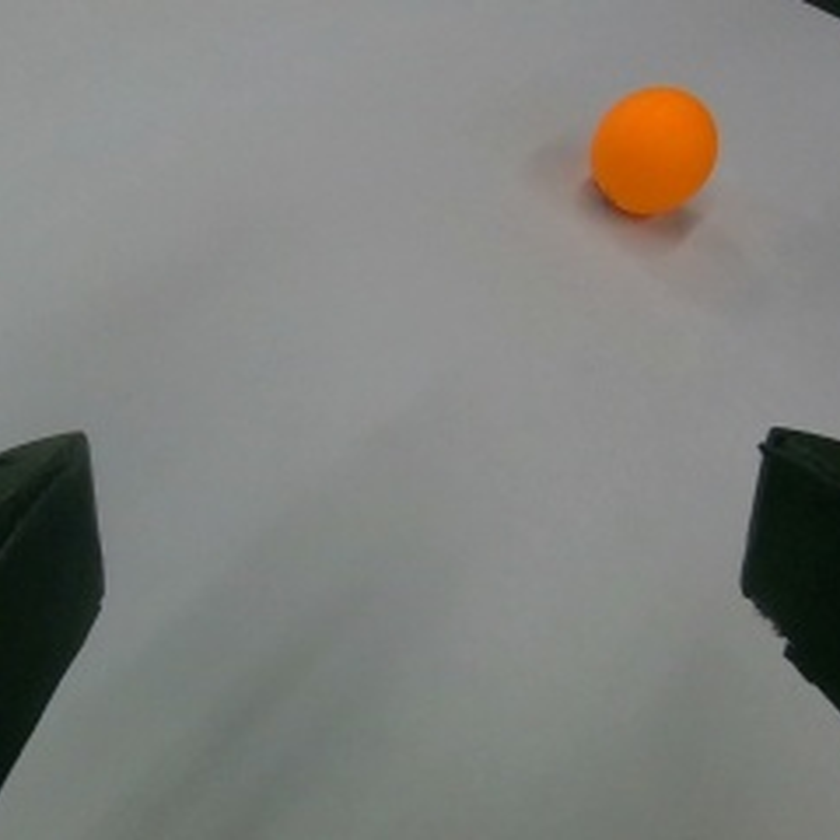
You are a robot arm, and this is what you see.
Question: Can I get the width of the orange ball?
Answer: about 37 millimetres

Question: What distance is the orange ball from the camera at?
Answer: about 236 millimetres

